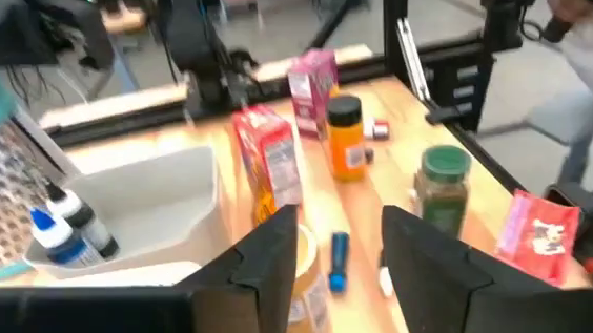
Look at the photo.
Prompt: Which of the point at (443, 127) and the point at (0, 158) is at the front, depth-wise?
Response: The point at (0, 158)

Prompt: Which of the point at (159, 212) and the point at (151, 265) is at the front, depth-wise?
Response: The point at (151, 265)

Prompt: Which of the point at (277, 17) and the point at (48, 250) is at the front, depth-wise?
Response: The point at (48, 250)

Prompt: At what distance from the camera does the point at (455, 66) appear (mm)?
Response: Approx. 683 millimetres

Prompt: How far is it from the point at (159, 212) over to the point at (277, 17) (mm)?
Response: Approx. 3868 millimetres

